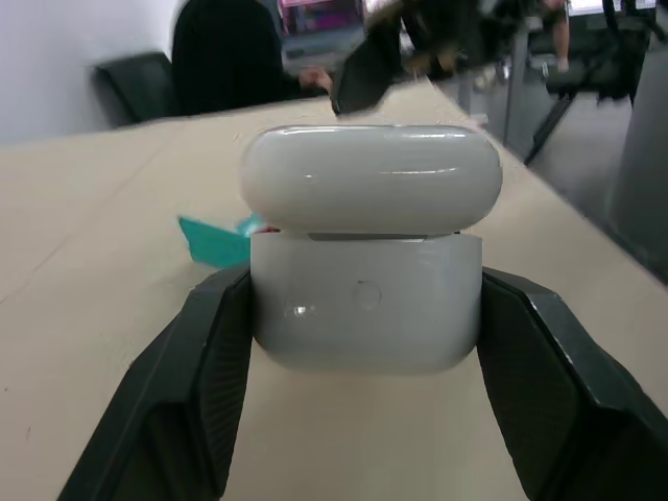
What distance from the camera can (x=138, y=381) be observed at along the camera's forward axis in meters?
0.062

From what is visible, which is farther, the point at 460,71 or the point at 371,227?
the point at 460,71

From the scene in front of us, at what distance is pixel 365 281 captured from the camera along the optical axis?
8.3 centimetres

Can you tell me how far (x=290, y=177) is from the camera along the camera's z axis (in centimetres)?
7.9

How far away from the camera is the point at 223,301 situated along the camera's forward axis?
7.8 cm

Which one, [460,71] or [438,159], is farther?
[460,71]

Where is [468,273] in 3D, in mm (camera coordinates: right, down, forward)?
(28, 5, 85)

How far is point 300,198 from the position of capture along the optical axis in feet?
0.259

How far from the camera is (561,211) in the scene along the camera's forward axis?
0.333m

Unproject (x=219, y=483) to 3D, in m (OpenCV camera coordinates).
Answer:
(-0.019, 0.039, 0.069)

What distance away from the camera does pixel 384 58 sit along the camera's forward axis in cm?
23.9

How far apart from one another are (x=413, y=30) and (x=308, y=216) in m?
0.185

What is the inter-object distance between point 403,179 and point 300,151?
20 mm

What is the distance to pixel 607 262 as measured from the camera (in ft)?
0.884

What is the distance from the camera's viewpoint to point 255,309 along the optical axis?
0.295 ft

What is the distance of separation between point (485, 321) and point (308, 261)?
40mm

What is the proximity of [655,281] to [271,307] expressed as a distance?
0.865 ft

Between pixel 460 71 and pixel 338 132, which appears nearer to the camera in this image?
pixel 338 132

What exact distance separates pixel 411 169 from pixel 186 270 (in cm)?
27.1

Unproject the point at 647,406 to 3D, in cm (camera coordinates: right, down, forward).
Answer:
(4.5, 2.2, 5.8)

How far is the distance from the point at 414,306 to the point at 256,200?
38 mm
